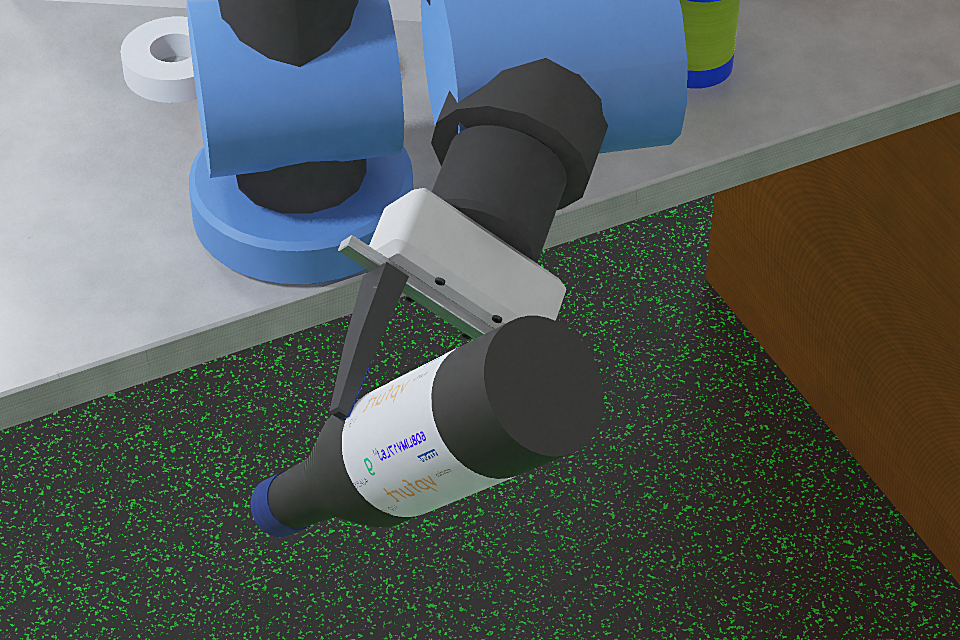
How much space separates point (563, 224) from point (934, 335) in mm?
956

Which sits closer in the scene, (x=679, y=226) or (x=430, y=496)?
(x=430, y=496)

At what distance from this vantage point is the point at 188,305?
1306 mm

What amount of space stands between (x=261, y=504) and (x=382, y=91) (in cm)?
30.1

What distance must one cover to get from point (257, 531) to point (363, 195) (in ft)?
3.707

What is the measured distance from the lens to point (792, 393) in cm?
255.4

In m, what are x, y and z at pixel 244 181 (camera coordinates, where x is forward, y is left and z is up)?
(1.317, 0.143, 0.084)

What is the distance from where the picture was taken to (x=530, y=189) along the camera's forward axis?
102.7 cm

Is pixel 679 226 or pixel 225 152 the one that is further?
pixel 679 226

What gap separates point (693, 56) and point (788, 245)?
41.38 inches

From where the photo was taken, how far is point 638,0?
1.056 m

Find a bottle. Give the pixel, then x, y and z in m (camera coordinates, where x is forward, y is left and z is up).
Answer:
(444,431), at (0.898, 0.015, -0.046)

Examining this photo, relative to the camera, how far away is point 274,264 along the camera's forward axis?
1.304 m

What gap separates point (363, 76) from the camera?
1246 mm

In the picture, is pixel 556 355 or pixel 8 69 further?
pixel 8 69

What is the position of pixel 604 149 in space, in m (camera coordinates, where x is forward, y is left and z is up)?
(1.099, -0.063, 0.087)

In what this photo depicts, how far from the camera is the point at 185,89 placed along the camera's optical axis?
4.725ft

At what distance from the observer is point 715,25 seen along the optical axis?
56.12 inches
